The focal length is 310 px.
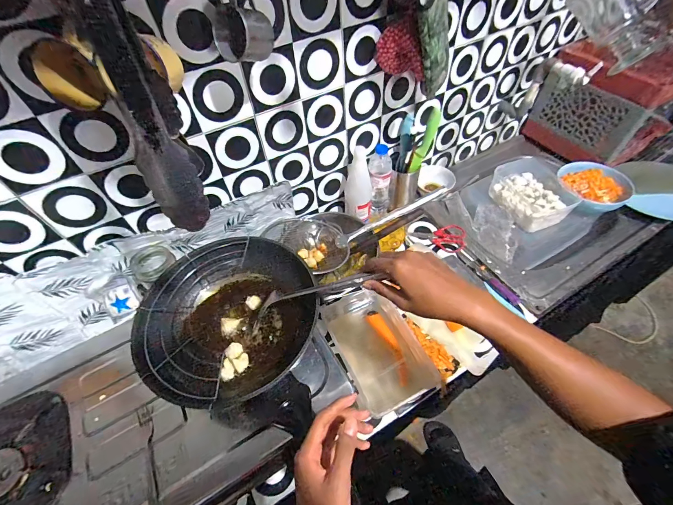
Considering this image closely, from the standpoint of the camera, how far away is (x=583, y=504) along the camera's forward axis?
113.8cm

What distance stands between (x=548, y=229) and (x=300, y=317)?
0.694 m

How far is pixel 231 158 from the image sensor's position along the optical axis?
2.103 feet

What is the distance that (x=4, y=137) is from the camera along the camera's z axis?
1.461 feet

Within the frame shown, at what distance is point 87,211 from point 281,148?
384mm

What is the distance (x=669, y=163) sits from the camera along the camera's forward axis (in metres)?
1.015

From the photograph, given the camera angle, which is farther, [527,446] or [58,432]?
[527,446]

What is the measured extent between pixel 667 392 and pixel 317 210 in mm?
2045

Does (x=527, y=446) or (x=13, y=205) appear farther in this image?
(x=527, y=446)

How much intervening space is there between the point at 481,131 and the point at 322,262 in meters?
0.702

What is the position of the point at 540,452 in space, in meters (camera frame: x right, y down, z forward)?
(0.800, 0.784, 1.234)

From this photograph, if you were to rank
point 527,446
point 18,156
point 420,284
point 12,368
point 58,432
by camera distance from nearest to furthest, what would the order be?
point 420,284
point 18,156
point 58,432
point 12,368
point 527,446

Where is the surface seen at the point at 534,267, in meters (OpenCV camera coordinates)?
(0.524, 0.039, 0.832)

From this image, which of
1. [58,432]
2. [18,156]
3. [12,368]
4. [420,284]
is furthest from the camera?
[12,368]

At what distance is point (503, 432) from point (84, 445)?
143.4cm

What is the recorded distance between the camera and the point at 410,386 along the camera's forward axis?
654 millimetres

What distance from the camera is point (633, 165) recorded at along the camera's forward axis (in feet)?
3.453

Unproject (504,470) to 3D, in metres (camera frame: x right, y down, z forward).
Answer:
(0.686, 0.893, 1.286)

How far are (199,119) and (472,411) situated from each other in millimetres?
1492

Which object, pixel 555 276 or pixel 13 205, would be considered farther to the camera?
pixel 555 276

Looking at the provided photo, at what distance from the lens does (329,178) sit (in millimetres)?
830

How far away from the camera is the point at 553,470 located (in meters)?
1.208

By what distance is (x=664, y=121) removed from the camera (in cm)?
101.6
